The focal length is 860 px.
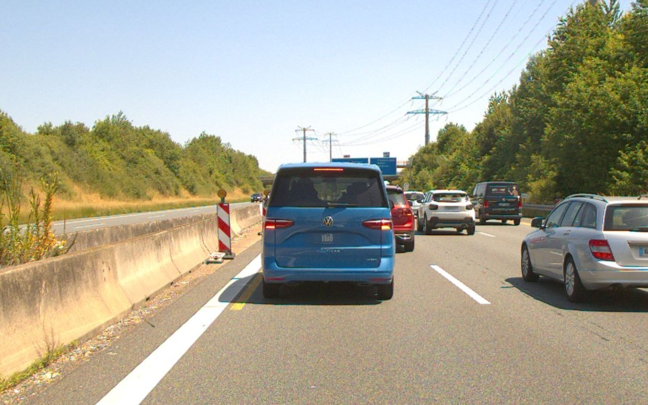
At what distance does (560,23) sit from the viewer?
70662 mm

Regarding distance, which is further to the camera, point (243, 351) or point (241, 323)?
point (241, 323)

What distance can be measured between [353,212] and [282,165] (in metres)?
1.23

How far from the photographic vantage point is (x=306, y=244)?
11.7 metres

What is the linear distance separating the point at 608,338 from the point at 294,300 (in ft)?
15.3

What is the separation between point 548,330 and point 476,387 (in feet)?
9.77

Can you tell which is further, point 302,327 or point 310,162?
point 310,162

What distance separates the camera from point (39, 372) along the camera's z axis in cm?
720

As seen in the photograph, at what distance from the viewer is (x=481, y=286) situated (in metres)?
13.8

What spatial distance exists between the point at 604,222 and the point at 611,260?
515 millimetres

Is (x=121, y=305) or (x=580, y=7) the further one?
(x=580, y=7)

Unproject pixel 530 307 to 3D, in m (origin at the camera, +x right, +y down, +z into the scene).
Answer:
(2.69, 1.31, 11.20)

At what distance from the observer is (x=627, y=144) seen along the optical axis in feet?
151

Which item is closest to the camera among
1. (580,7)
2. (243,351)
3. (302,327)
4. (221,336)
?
(243,351)

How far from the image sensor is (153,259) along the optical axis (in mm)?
13081

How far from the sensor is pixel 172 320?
33.3ft

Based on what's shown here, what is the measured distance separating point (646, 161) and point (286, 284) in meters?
36.6

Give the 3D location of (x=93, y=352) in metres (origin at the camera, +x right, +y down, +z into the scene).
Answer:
(-2.14, 1.33, 8.12)

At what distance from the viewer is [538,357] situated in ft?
26.3

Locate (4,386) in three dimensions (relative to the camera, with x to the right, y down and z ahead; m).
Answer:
(-2.33, 1.28, 6.38)

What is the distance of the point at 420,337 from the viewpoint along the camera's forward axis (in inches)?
357

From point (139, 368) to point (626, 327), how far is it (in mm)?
5563

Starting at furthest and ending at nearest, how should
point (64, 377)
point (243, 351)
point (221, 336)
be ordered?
point (221, 336)
point (243, 351)
point (64, 377)
